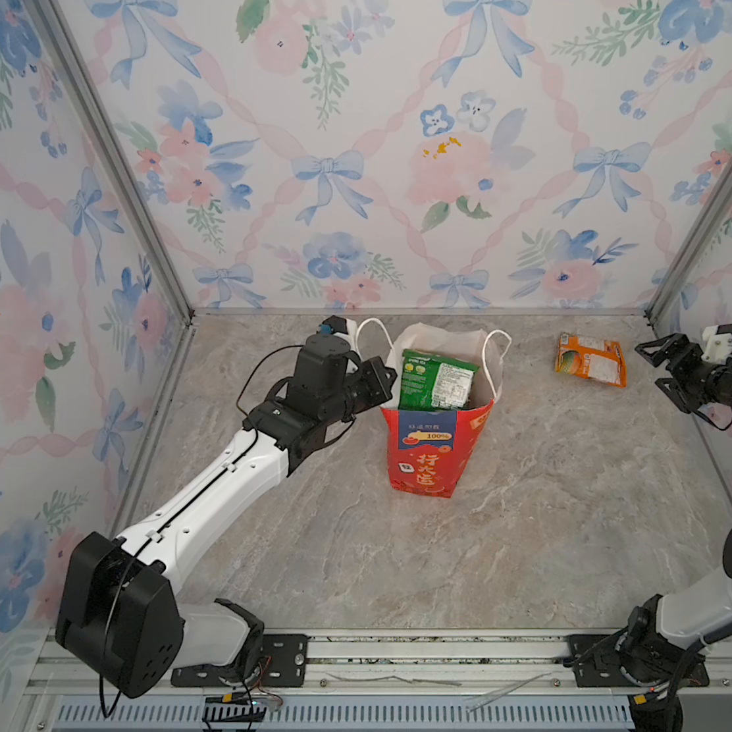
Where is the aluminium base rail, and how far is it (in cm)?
(360, 680), 74.0 cm
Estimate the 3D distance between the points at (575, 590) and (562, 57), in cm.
90.1
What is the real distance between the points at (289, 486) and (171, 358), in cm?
49.2
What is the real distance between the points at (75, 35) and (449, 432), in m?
0.882
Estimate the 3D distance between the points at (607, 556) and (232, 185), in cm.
100.5
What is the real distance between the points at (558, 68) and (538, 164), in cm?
17.4
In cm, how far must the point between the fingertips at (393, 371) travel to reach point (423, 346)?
10.5
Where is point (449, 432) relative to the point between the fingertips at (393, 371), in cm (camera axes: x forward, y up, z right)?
-2.8, -9.5, 8.8
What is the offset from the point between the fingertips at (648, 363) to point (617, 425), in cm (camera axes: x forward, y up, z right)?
14.2, -13.0, 1.0
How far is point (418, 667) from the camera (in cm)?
75.6
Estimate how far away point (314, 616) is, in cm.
79.7
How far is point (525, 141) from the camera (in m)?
0.945
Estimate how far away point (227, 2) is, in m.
0.771
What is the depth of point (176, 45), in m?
0.811
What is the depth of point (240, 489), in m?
0.503
